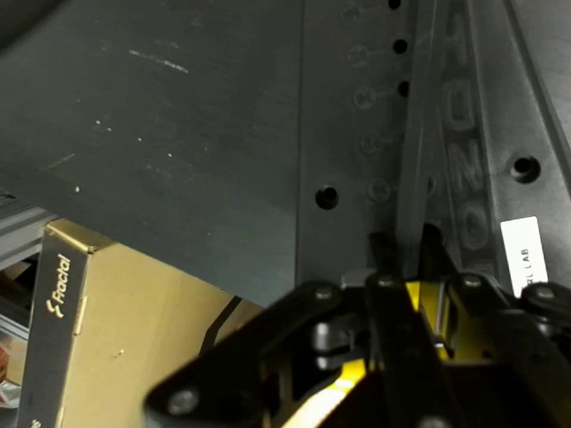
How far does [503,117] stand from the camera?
0.171 meters

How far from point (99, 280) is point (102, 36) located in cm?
23.5

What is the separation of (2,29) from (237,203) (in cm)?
15.1

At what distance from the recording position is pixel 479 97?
0.558 feet

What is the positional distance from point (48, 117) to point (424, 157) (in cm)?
20.7

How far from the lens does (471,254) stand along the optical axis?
0.568 feet

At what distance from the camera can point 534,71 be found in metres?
0.168

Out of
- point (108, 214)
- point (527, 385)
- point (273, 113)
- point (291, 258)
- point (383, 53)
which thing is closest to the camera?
point (527, 385)

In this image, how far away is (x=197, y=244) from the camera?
25.2 cm

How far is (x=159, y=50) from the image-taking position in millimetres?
219

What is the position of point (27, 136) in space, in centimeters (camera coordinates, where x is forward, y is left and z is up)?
(26.0, 14.5, 4.4)

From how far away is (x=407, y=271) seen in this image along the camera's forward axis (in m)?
0.153

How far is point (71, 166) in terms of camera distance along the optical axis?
258 millimetres

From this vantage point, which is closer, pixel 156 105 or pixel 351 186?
pixel 351 186

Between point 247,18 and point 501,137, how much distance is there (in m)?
0.123

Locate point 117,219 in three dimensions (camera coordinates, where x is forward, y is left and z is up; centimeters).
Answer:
(26.2, 9.6, -0.3)

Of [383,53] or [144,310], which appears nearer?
[383,53]

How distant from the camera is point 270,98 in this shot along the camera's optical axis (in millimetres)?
210

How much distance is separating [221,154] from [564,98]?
15.9 cm

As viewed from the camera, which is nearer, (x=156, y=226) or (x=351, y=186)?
(x=351, y=186)

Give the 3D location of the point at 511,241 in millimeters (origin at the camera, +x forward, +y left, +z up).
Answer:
(172, -93, -11)

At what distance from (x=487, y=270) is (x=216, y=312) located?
599 mm

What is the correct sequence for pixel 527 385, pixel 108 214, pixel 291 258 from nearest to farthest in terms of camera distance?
pixel 527 385 < pixel 291 258 < pixel 108 214
